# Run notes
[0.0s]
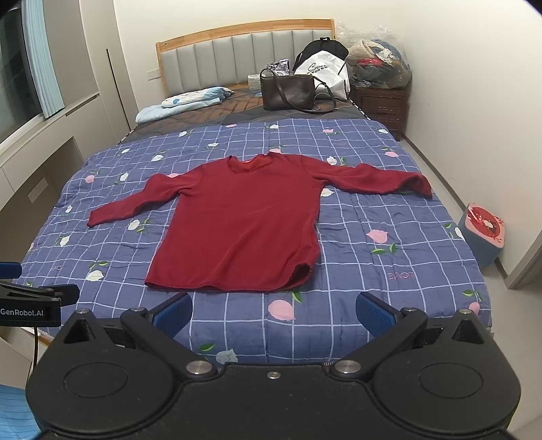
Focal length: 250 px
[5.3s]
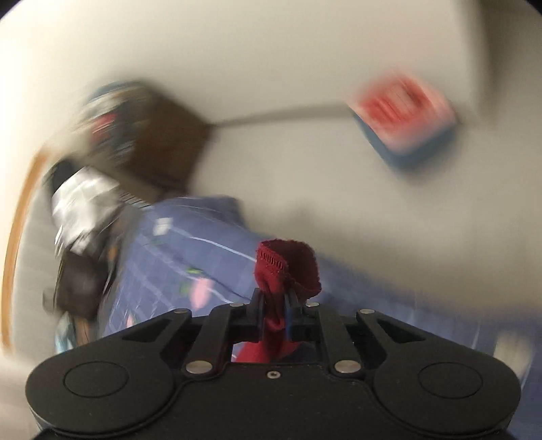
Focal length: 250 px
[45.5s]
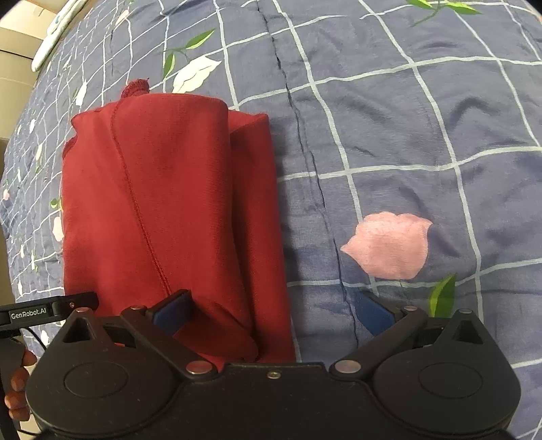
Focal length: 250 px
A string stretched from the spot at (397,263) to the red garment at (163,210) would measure 13.6 cm.
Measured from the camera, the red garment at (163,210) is 13.5 cm away.
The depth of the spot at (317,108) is 14.4 cm.
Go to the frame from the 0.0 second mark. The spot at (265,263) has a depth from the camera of 51.8 cm.
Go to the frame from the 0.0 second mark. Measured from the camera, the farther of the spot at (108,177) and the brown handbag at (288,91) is the brown handbag at (288,91).
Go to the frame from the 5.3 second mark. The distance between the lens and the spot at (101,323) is 68.6 cm.
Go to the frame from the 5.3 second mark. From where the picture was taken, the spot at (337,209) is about 90.5 cm away.
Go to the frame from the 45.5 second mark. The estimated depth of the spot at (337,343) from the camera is 14.2 cm.
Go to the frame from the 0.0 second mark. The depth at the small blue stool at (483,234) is 90.3 cm.
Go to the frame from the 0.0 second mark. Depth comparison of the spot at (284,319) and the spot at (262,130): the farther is the spot at (262,130).
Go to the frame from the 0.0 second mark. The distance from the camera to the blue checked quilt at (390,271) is 48.0 cm.
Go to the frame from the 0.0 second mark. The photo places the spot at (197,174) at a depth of 81.2 cm.
